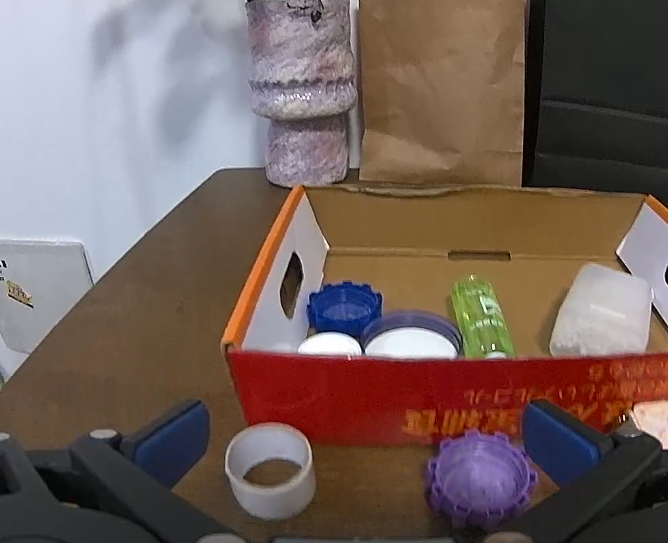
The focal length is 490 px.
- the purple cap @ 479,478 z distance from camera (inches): 8.7
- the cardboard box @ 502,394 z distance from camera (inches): 9.2
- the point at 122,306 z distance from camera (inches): 16.2
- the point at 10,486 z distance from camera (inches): 2.9
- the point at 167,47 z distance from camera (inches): 26.6
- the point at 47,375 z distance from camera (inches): 13.1
